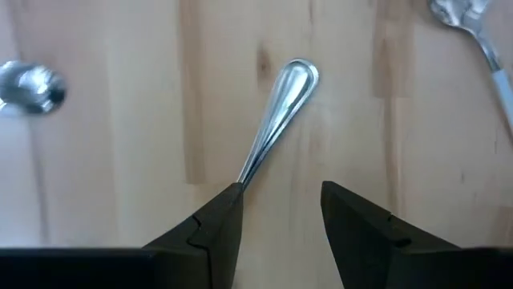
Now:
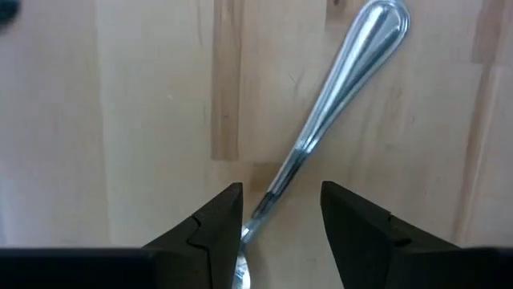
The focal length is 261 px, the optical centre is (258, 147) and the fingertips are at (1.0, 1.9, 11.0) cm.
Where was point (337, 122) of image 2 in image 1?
[273, 151]
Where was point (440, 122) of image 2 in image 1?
[358, 143]
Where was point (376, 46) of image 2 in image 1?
[296, 92]
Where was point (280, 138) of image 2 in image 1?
[235, 166]
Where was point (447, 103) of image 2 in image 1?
[361, 129]
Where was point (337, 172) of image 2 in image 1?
[282, 191]
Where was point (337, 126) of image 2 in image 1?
[274, 154]
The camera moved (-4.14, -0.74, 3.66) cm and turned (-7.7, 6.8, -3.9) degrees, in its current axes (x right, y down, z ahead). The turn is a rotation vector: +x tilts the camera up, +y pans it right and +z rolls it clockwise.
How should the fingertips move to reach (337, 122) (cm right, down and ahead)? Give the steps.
Match in image 1: (273, 151)
Lens distortion: small
Corrected for the turn = (273, 151) rotated by (7.7, -6.8, 3.9) degrees = (243, 116)
Shift in x = 243 - 337 = -94 px
Pixels from centre = 243 - 258 = -15 px
Depth = (focal length * move right - pixels from centre * move ahead) / shift = (261 * (-4.14) - (-15) * 3.66) / (-94) = (-1080.54 - (-54.9)) / (-94) = -1025.64 / (-94) = 10.9 cm
Right of the camera = (x - centre x) * depth / focal length = (337 - 258) * 10.9 / 261 = 3.3 cm
Down from the camera = (y - centre y) * depth / focal length = (122 - 147) * 10.9 / 261 = -1.0 cm
From the fingertips = (right, down, depth) - fingertips = (3.3, -1.0, 10.9) - (1.0, 1.9, 11.0) = (2.3, -2.9, -0.1) cm
Between the fingers? no
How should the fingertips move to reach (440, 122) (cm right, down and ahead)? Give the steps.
Match in image 1: (358, 143)
Lens distortion: small
Corrected for the turn = (358, 143) rotated by (7.7, -6.8, 3.9) degrees = (326, 114)
Shift in x = 326 - 440 = -114 px
Pixels from centre = 326 - 258 = 68 px
Depth = (focal length * move right - pixels from centre * move ahead) / shift = (261 * (-4.14) - 68 * 3.66) / (-114) = (-1080.54 - 248.88) / (-114) = -1329.42 / (-114) = 11.7 cm
Right of the camera = (x - centre x) * depth / focal length = (440 - 258) * 11.7 / 261 = 8.2 cm
Down from the camera = (y - centre y) * depth / focal length = (122 - 147) * 11.7 / 261 = -1.1 cm
From the fingertips = (right, down, depth) - fingertips = (8.2, -1.1, 11.7) - (1.0, 1.9, 11.0) = (7.2, -3.0, 0.7) cm
Between the fingers? no
